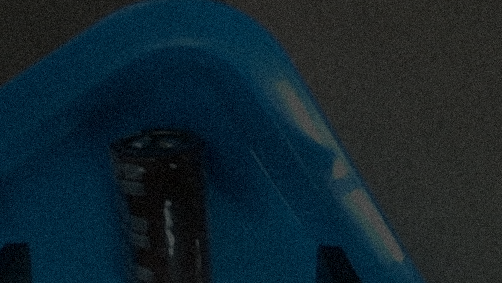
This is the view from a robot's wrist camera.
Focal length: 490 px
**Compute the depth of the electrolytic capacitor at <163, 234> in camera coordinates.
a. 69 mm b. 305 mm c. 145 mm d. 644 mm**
c

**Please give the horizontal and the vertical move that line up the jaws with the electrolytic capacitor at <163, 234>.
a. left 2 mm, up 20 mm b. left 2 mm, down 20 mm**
a

